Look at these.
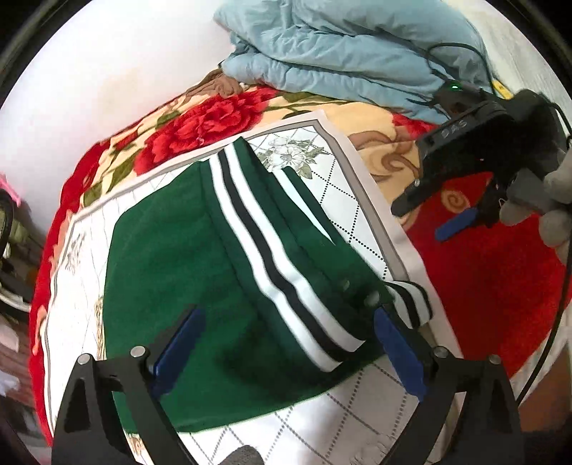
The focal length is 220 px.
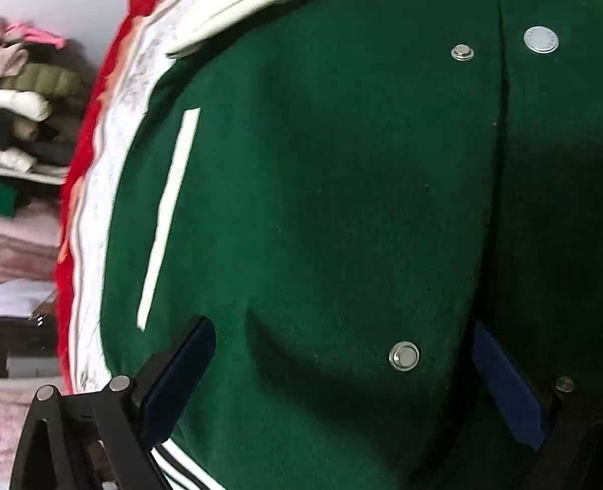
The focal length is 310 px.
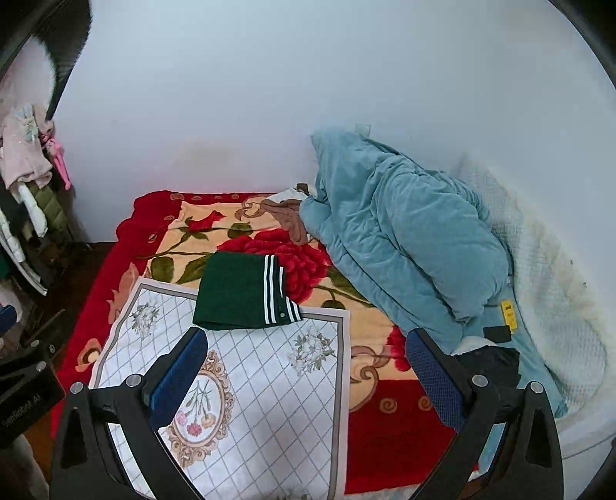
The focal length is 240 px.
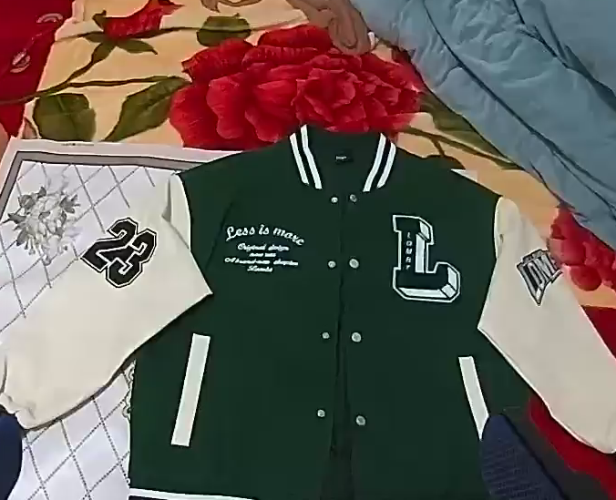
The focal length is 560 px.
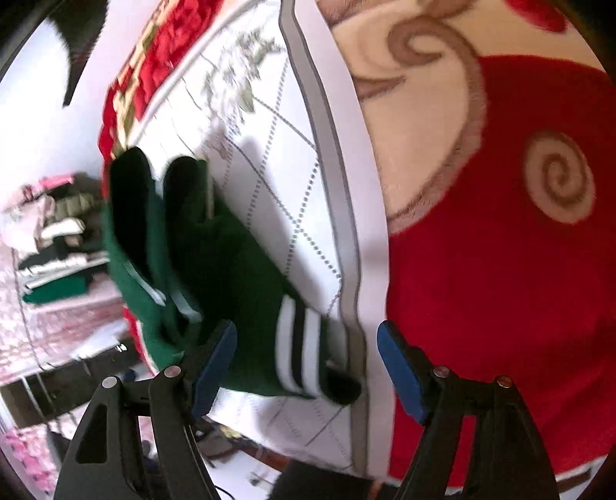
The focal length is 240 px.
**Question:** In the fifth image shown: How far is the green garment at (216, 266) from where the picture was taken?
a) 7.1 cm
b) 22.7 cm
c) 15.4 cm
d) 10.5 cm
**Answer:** c

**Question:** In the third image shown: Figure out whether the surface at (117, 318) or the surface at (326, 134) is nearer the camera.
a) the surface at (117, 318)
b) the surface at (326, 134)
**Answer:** a

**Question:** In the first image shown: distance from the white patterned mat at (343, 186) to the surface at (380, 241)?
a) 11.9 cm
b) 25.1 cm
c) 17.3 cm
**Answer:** a

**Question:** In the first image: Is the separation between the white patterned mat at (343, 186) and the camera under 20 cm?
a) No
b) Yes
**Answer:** a

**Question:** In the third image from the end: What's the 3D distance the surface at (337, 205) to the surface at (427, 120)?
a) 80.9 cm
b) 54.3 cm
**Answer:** a

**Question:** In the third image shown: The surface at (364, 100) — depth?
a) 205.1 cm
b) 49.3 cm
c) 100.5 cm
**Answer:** c

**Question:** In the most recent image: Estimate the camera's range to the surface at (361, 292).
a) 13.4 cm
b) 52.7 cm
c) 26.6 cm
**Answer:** a

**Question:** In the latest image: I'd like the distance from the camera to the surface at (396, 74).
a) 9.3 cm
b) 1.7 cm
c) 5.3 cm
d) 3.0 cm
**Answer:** a

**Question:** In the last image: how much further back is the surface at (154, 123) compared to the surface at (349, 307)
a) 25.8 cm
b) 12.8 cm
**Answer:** b

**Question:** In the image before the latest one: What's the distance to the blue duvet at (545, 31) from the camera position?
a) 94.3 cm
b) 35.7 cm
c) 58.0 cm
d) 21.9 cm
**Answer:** a

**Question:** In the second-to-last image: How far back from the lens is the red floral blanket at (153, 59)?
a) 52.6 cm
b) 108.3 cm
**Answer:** b

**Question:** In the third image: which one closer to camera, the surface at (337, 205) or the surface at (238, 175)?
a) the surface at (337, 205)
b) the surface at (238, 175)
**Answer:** a

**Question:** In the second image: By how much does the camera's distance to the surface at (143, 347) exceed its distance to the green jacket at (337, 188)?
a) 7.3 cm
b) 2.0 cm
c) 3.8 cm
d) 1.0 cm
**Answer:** a

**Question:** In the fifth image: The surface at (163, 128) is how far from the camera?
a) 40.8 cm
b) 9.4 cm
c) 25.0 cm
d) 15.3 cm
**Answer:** c

